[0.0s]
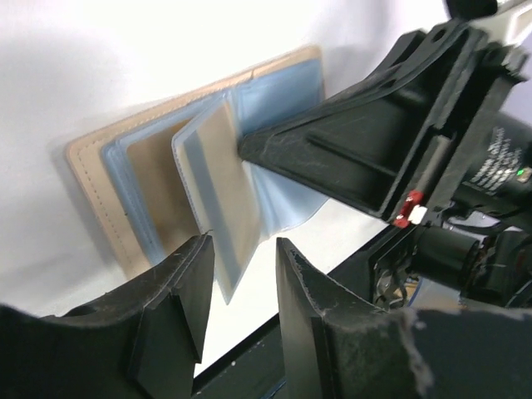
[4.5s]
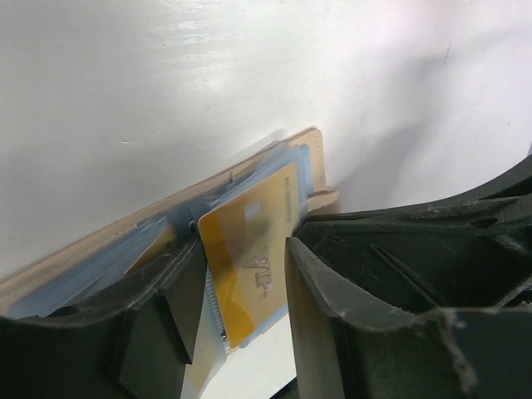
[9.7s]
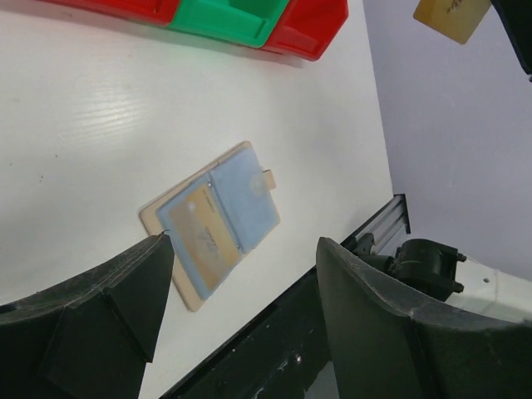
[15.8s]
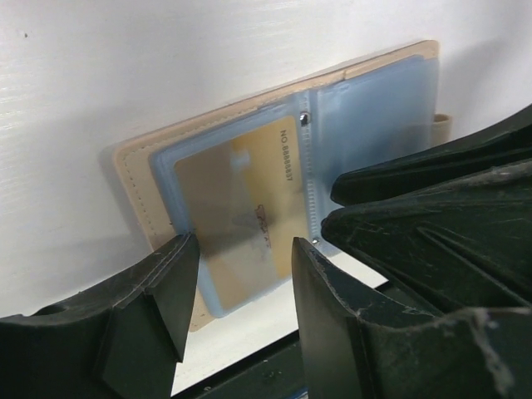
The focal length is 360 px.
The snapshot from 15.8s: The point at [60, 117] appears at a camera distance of 11 cm.
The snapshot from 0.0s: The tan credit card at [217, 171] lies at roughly 18 cm from the camera.
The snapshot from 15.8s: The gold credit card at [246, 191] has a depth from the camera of 15 cm.
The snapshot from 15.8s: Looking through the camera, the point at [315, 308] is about 9 cm away.
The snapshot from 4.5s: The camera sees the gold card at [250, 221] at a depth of 16 cm.
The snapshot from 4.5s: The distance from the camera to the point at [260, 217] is 17 cm.
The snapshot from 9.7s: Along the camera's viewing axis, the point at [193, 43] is 34 cm out.
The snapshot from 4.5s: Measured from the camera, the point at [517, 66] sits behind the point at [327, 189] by 14 cm.
